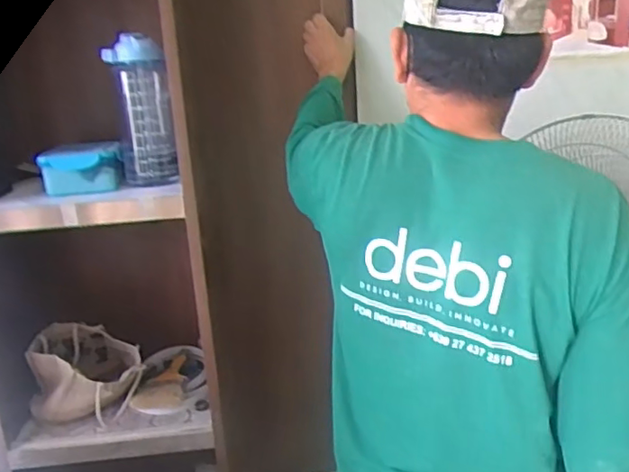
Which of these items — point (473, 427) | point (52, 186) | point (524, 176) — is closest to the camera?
point (524, 176)

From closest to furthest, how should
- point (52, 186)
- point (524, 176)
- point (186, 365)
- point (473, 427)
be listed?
point (524, 176)
point (473, 427)
point (52, 186)
point (186, 365)

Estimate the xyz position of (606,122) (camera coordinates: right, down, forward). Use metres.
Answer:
(0.551, -0.215, 1.094)

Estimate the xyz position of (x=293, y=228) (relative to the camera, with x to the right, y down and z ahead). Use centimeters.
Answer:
(-5.5, -2.0, 149.5)

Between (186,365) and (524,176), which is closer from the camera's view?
(524,176)

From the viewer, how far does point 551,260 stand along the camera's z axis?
616mm

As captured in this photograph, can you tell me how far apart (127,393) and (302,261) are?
0.562 metres

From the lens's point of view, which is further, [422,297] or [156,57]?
[156,57]

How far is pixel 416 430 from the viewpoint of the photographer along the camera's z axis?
77.3cm

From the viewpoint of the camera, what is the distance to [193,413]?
121.0 cm

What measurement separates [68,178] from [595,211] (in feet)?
2.928

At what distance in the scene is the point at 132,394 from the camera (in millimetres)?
1207

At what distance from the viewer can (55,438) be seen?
46.57 inches

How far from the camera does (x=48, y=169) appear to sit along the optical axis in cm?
106.2

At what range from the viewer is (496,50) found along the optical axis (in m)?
0.642

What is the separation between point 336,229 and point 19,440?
0.840 metres

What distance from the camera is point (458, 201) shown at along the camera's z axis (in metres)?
0.662

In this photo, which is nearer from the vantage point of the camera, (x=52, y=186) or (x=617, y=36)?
(x=52, y=186)

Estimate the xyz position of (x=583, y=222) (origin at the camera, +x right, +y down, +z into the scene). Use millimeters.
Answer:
(285, -15, 614)

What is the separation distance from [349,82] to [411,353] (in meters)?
0.756

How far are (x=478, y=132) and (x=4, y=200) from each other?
0.894 metres

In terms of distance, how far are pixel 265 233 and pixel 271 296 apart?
173 millimetres

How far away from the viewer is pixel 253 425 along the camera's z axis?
4.952 feet
